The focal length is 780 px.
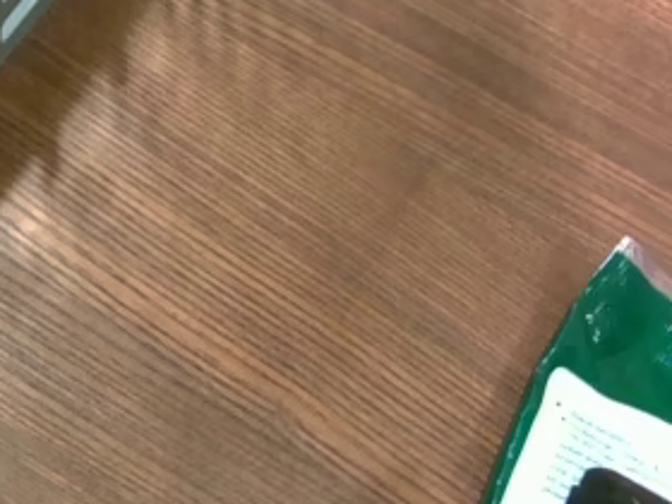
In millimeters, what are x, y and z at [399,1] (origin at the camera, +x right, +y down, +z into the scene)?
(20, -85, 273)

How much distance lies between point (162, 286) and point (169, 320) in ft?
0.03

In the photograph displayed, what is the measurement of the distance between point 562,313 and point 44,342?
0.16m

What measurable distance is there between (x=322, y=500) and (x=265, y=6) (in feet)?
0.52

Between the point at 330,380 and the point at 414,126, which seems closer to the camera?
the point at 330,380

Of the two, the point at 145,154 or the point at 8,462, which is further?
the point at 145,154

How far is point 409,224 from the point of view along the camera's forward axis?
25.6 cm

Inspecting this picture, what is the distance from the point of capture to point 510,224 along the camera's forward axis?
0.875 ft

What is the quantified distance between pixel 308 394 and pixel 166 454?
0.04 meters

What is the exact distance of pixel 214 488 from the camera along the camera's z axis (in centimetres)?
22.1

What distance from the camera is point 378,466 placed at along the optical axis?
23.7 centimetres

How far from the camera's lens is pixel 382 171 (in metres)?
0.26

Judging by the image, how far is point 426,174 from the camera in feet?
0.86

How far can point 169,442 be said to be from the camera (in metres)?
0.22

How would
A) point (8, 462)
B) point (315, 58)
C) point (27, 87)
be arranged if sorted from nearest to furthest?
1. point (8, 462)
2. point (27, 87)
3. point (315, 58)

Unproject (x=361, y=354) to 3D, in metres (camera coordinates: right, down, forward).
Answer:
(0.006, 0.031, 0.242)

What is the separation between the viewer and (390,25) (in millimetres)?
270

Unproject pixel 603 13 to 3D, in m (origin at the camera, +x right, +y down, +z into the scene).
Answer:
(0.091, -0.084, 0.295)

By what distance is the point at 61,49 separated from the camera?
23.4 centimetres

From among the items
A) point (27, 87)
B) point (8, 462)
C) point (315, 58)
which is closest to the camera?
point (8, 462)

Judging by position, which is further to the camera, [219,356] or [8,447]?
[219,356]

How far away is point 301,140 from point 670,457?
143 mm

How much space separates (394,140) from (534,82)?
55 millimetres
